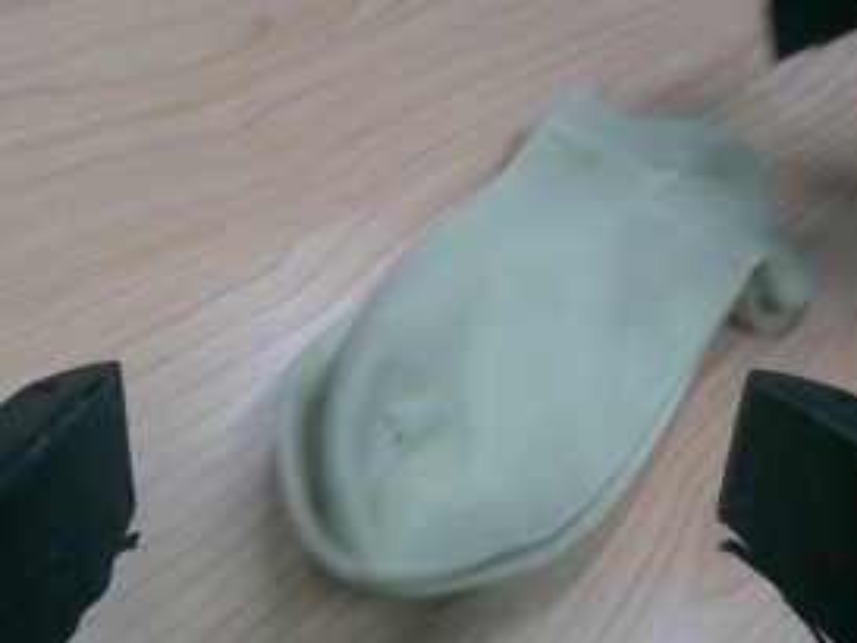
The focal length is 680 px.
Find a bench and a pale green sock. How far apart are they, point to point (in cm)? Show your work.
Bench: at (10, 189), depth ≈ 18.1 cm
Pale green sock: at (532, 356), depth ≈ 17.2 cm
Offset in the image plane ≈ 14.4 cm
Depth offset = 18.1 − 17.2 = 0.9 cm
Total distance = √(offset in the image plane² + depth offset²) = √(14.4² + 0.9²) = 14.4 cm
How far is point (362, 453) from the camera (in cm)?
12.9
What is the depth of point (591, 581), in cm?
14.7
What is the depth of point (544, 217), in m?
0.198
